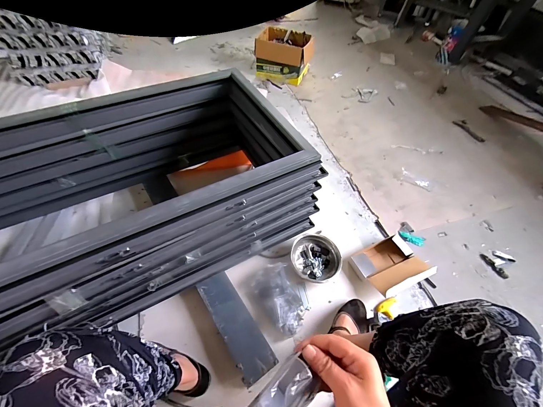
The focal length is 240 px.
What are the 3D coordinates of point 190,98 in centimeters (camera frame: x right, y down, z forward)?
(-30.3, -39.4, 91.5)

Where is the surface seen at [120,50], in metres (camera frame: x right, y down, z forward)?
(-1.111, -1.127, 1.798)

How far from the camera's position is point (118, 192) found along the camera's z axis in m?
1.045

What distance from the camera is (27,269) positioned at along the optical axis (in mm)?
442

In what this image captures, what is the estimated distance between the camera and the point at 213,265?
30.76 inches

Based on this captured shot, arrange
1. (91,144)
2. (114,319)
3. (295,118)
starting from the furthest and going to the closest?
(295,118) > (91,144) > (114,319)

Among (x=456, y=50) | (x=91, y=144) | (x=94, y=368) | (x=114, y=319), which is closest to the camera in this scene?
(x=94, y=368)

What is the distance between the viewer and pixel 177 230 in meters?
0.548

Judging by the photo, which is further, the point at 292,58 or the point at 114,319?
the point at 292,58

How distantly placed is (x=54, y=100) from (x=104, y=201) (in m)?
0.767

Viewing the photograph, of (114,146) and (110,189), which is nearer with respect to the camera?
(114,146)

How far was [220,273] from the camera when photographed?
0.801 metres

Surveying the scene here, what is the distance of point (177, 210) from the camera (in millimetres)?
527

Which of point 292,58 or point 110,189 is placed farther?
point 292,58

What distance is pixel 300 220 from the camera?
91.2cm

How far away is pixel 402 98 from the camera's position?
68.85 inches

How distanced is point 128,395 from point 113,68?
181.7 cm

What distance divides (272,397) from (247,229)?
52.2cm

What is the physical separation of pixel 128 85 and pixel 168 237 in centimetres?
147.5

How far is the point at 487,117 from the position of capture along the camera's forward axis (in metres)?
1.638

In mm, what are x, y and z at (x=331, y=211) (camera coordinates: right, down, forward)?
(271, 38, 1104)

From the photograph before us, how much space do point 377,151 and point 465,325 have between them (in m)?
1.124

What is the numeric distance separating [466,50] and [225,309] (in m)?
2.511
